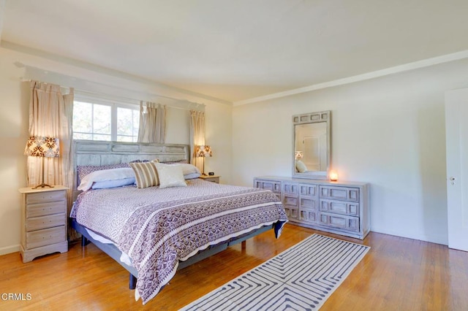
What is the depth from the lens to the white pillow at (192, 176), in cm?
409.4
